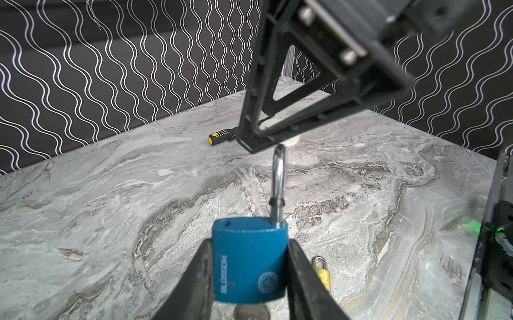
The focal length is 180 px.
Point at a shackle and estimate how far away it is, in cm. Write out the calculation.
Position in the image: (278, 177)
Opposite edges: (275, 225), (279, 145)
Size in pixels = √((279 − 275)² + (225 − 145)²) = 80 px
Physical size ≈ 3.9 cm
Depth = focal length × physical size / size in pixels = 180 × 3.9 / 80 = 8.8 cm
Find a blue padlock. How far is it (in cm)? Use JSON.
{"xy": [248, 265], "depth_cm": 8.1}
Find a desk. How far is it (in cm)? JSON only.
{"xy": [111, 193], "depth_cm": 37.0}
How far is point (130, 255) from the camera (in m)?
0.286
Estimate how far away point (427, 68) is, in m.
0.499
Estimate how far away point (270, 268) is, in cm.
8.2
